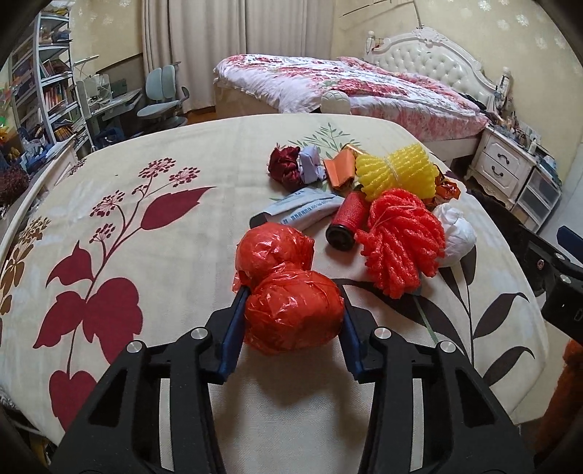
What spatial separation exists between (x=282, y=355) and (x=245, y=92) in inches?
47.21

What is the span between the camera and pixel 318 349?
0.388 feet

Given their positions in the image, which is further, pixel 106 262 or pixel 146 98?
pixel 146 98

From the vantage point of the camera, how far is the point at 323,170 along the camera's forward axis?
0.23 metres

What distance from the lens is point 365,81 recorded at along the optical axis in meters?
0.72

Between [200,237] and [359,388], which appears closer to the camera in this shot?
[359,388]

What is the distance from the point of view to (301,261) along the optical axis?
11.7 centimetres

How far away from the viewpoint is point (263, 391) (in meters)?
0.10

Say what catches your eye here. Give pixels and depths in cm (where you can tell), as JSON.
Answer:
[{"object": "table", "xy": [146, 204], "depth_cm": 20.4}, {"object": "red net", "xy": [399, 239]}]

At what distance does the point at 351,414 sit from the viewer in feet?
0.29

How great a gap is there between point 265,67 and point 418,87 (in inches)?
41.29

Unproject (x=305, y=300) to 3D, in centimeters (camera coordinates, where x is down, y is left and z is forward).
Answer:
(2.5, -0.5, 8.5)

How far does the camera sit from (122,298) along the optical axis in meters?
0.13

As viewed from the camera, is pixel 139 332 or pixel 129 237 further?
pixel 129 237

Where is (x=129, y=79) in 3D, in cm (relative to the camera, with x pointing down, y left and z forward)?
(-181.1, 189.0, 160.8)

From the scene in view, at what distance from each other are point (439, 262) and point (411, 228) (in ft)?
0.20

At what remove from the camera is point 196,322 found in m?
0.13

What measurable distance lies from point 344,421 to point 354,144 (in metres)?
0.32
